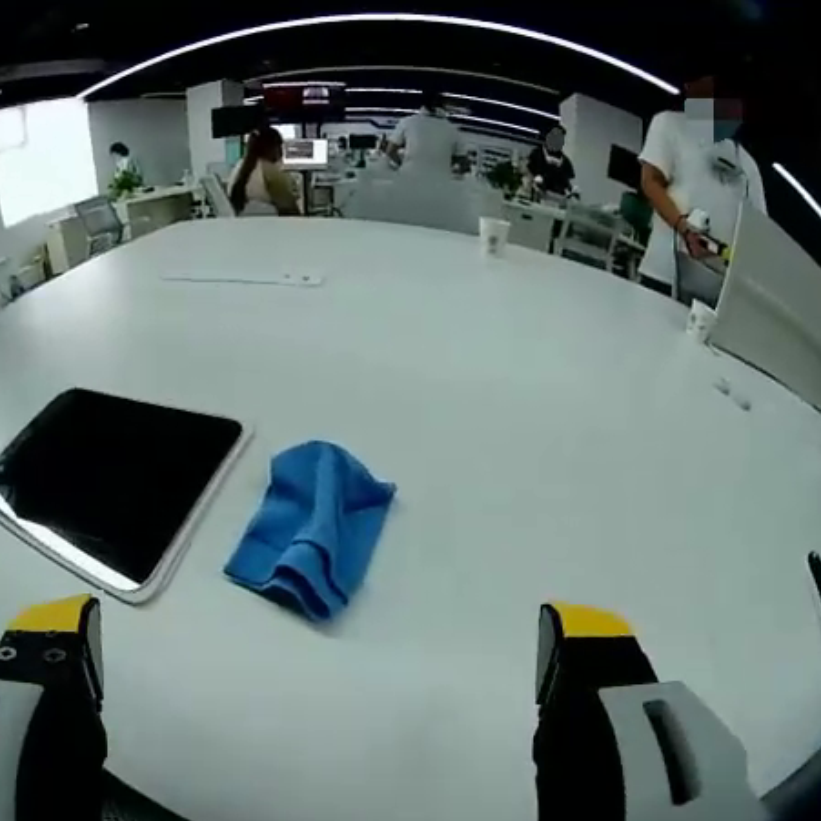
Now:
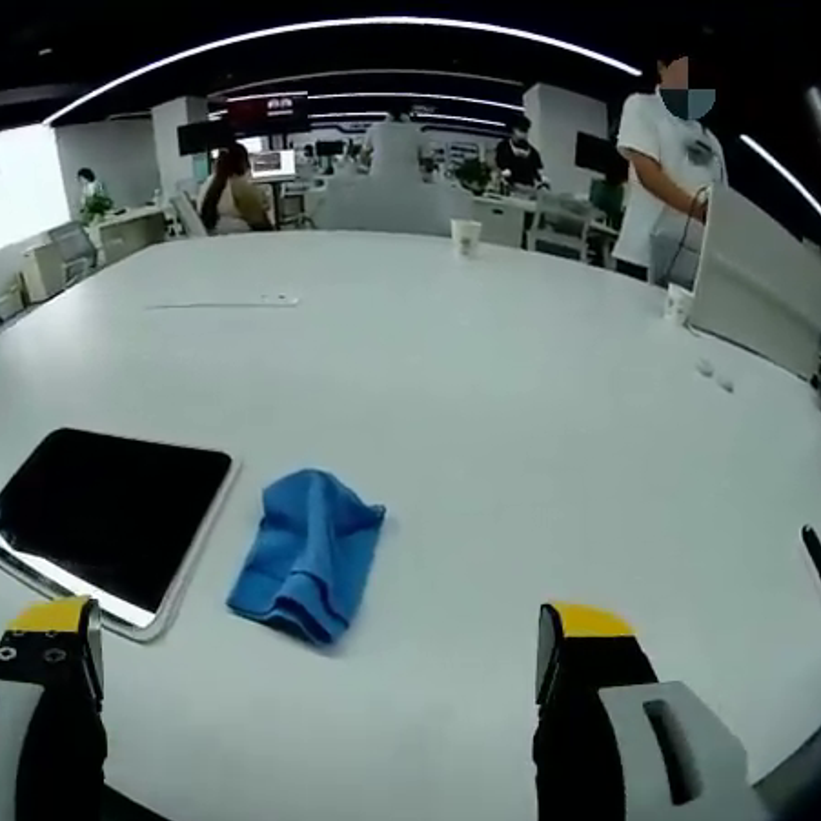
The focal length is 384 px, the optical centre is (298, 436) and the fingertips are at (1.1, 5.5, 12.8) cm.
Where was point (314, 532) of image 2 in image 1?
[321, 505]
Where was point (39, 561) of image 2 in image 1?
[37, 528]
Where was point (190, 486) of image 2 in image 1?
[197, 452]
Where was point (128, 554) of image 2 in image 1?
[127, 516]
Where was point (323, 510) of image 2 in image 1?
[332, 483]
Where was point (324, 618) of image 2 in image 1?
[325, 591]
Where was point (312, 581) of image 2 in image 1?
[315, 551]
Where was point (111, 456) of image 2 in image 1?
[121, 417]
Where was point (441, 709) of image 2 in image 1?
[439, 700]
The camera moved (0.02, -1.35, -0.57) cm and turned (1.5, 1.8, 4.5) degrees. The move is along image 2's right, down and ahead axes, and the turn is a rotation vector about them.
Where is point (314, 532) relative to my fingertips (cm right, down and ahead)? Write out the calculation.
In image 1: (321, 505)
Lens distortion: too large to triangulate
Depth ≈ 21.9 cm
Right of the camera = (x - centre x) × depth / focal length = (314 - 298) × 21.9 / 384 = 0.9 cm
Down from the camera = (y - centre y) × depth / focal length = (532 - 436) × 21.9 / 384 = 5.5 cm
Offset = (right, down, depth) - fingertips = (0.9, 5.5, 21.9) - (1.1, 5.5, 12.8) = (-0.2, 0.0, 9.1) cm
Would the fingertips close on that exact spot? no
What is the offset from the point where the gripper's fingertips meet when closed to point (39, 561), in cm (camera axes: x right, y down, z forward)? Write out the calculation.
In image 1: (37, 528)
Lens distortion: too large to triangulate
Depth ≈ 23.0 cm
Right of the camera ≈ -19.6 cm
Down from the camera ≈ 9.5 cm
Offset = (right, down, depth) - fingertips = (-19.6, 9.5, 23.0) - (1.1, 5.5, 12.8) = (-20.7, 4.0, 10.2) cm
Would the fingertips close on that exact spot? no
